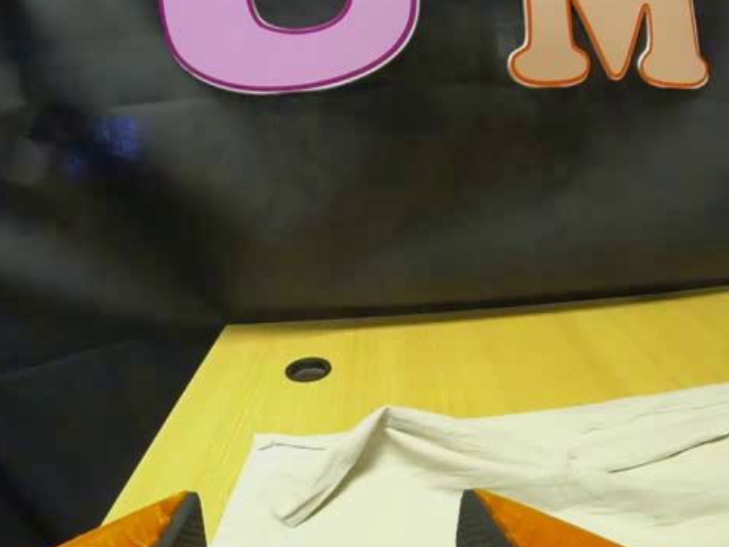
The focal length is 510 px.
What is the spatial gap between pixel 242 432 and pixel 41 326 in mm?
338

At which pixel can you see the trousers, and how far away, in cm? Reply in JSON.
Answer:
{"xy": [580, 479], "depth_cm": 30.5}

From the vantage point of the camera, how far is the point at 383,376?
20.09 inches

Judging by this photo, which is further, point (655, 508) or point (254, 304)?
point (254, 304)

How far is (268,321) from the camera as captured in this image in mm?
636

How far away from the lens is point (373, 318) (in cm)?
64.0

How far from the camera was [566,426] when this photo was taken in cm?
39.3

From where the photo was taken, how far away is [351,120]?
1.649 ft

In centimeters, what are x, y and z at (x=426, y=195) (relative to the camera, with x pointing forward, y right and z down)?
(55.0, 7.0, -9.9)

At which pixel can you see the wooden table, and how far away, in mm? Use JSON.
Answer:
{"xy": [549, 357], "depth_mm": 520}

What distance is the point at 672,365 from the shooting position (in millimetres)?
472

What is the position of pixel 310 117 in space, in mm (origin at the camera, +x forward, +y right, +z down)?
(499, -54, -186)

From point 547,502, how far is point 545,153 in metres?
0.42

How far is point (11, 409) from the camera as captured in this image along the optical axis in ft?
1.84

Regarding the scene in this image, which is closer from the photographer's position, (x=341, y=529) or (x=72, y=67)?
(x=341, y=529)

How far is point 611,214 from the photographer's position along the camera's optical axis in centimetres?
57.6

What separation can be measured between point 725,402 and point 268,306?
53.5 cm

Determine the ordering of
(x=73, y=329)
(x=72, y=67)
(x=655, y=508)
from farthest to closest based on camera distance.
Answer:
(x=73, y=329) → (x=72, y=67) → (x=655, y=508)

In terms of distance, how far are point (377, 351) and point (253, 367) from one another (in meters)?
0.14
